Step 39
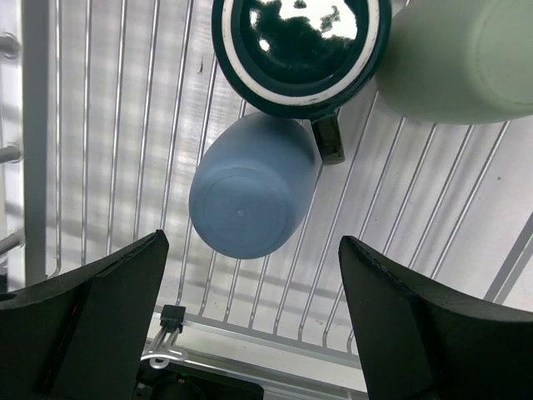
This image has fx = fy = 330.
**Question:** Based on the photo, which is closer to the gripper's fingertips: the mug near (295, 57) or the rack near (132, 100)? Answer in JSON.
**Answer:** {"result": "mug"}

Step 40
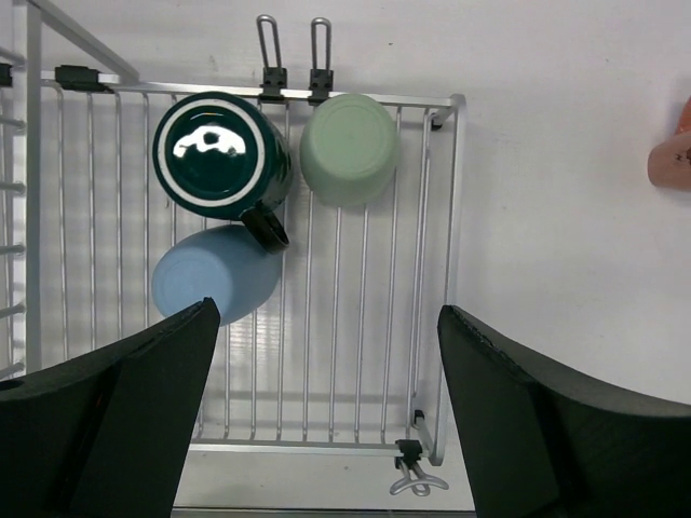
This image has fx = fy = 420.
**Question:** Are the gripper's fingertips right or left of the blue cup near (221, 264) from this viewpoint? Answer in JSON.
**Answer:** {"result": "right"}

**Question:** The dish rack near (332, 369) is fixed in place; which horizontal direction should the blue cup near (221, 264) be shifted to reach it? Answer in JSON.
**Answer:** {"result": "right"}

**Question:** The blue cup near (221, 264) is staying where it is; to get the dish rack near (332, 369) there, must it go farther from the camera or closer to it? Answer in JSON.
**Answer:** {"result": "closer"}

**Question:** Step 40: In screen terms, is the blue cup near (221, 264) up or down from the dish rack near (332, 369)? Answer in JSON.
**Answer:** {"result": "up"}

